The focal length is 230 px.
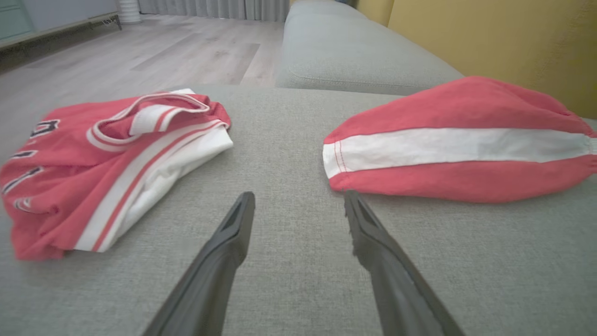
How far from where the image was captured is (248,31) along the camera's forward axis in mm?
2578

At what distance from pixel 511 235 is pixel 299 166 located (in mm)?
189

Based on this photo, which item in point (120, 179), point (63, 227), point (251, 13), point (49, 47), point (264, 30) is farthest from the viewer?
point (251, 13)

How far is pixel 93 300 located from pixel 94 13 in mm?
2922

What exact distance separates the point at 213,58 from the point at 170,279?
1.918 meters

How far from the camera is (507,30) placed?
572 millimetres

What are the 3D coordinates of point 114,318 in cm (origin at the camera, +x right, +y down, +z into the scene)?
(-11.0, 8.4, 13.1)

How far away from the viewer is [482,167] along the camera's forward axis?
0.192m

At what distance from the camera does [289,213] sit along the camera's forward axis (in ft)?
0.612

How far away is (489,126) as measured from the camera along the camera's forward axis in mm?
205

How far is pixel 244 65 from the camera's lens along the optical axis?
5.386 ft

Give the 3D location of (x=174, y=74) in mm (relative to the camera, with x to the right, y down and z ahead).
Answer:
(-780, -653, 1415)

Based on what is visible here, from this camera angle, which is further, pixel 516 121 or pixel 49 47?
pixel 49 47

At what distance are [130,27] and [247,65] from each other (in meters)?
1.801

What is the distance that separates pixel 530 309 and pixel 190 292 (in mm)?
213

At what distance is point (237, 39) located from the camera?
222.4 cm

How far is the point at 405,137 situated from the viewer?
20.3 centimetres

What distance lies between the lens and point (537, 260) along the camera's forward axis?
0.548 ft

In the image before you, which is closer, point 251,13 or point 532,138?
point 532,138

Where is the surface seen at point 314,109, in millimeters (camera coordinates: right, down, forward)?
(22, -98, 325)

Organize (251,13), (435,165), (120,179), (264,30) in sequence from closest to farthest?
(120,179) → (435,165) → (264,30) → (251,13)

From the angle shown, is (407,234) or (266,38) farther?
(266,38)

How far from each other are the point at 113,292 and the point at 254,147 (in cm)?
16.6
